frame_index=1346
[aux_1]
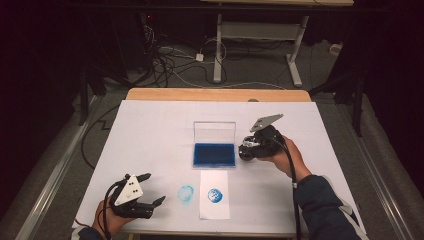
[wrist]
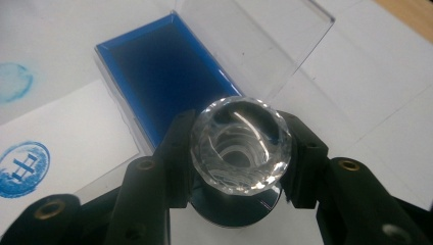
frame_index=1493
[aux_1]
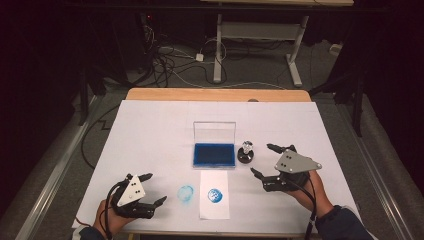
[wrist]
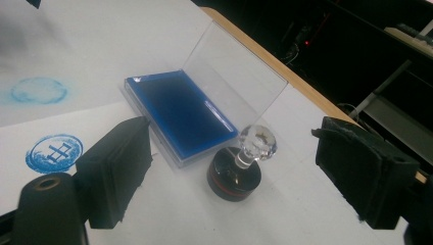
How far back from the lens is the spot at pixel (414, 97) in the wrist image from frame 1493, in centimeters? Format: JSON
{"value_cm": 131.0}

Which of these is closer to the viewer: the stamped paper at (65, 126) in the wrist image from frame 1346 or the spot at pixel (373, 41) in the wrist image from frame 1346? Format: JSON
{"value": "stamped paper at (65, 126) in the wrist image from frame 1346"}

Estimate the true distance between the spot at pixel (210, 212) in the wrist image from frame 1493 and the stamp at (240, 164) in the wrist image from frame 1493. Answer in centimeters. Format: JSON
{"value_cm": 5.2}

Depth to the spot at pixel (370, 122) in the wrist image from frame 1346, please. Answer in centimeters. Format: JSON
{"value_cm": 19.9}

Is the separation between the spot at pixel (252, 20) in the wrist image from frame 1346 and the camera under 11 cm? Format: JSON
{"value": false}

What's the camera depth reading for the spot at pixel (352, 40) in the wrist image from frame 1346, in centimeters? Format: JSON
{"value_cm": 24.0}

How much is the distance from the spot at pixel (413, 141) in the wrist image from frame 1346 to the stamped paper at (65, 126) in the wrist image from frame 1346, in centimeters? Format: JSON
{"value_cm": 30.0}

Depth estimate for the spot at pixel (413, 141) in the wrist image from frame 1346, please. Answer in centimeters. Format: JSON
{"value_cm": 19.4}

